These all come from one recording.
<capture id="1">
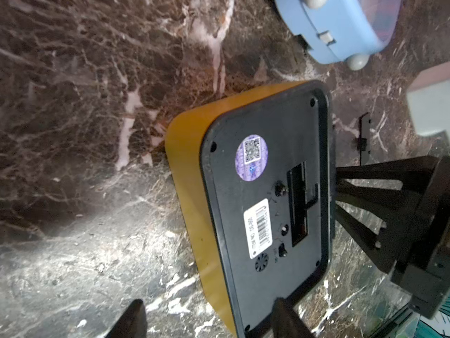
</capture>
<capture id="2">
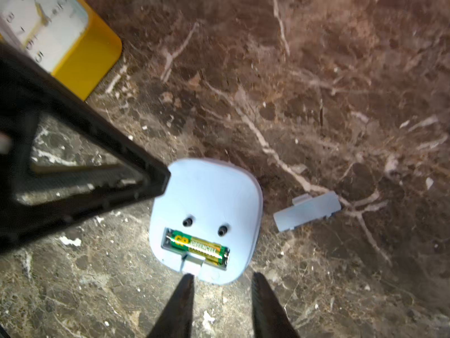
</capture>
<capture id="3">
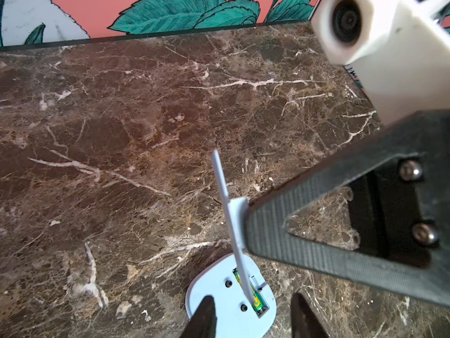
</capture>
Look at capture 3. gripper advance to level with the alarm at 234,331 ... 8 centimetres
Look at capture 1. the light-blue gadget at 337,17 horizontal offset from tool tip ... right by 7 centimetres
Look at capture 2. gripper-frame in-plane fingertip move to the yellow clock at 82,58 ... left by 15 centimetres / up by 10 centimetres
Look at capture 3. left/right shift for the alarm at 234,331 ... left by 2 centimetres
